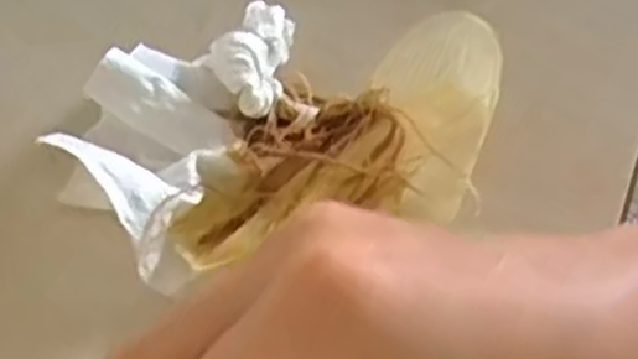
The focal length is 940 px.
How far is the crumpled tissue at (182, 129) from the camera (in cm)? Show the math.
Opposite edges: (278, 4), (148, 285)
True span ~ 12.1 cm
Apparent span = sqrt((278 - 148)**2 + (285 - 4)**2) = 310 px
Distance = focal length * true span / apparent span = 940 * 12.1 / 310 = 36.7 cm
